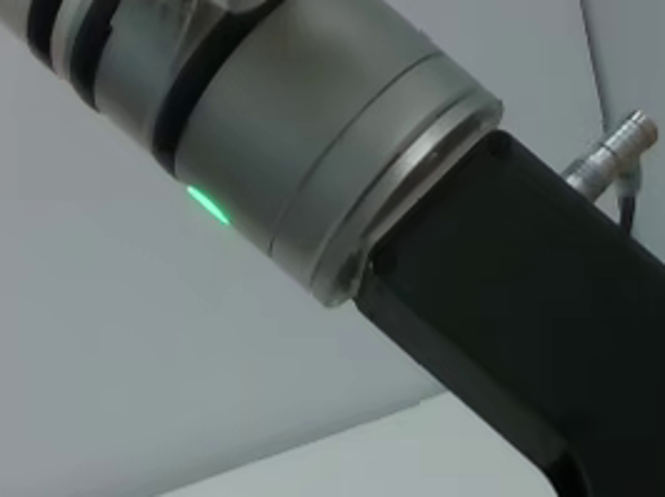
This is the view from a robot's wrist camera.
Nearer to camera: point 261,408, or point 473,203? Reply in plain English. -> Looking at point 261,408 and point 473,203, what sits nearer the lens is point 473,203.
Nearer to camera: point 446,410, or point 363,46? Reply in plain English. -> Looking at point 446,410 and point 363,46, what sits nearer the lens is point 363,46.
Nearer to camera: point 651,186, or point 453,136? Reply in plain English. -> Looking at point 651,186 and point 453,136, what sits nearer the lens is point 453,136.
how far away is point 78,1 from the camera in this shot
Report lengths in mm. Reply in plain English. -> Point 78,1 has a depth from the camera of 304 millimetres.
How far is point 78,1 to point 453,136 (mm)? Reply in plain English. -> A string stretched from point 78,1 to point 453,136 would measure 78 millimetres.
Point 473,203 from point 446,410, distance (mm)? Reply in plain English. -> The estimated distance from point 446,410 to point 473,203 is 592 millimetres.
